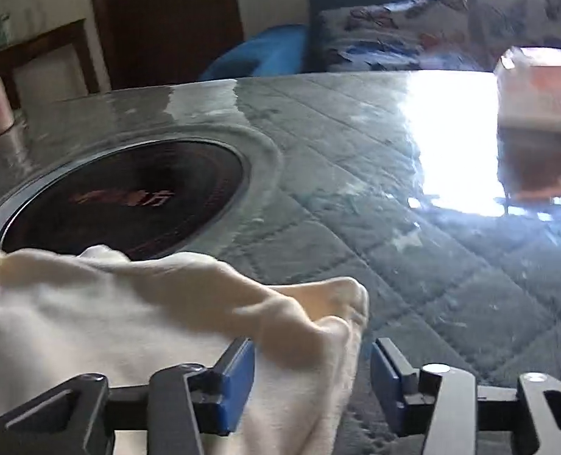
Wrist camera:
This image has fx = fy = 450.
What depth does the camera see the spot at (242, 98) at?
Approx. 54.7 centimetres
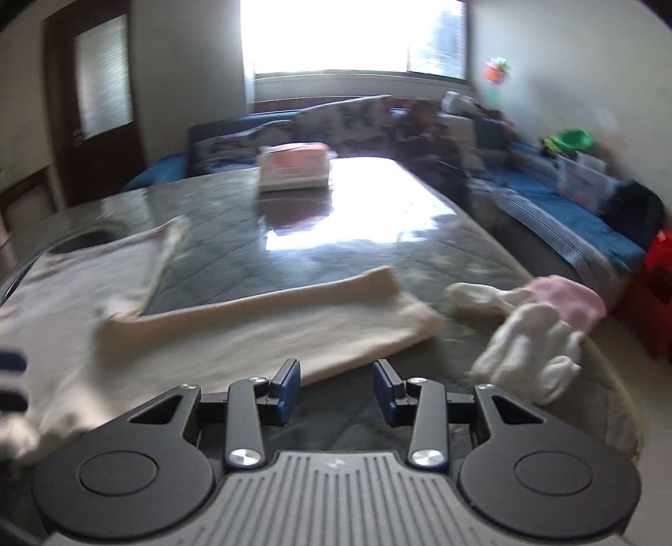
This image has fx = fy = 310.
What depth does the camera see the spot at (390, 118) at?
Approx. 174.5 centimetres
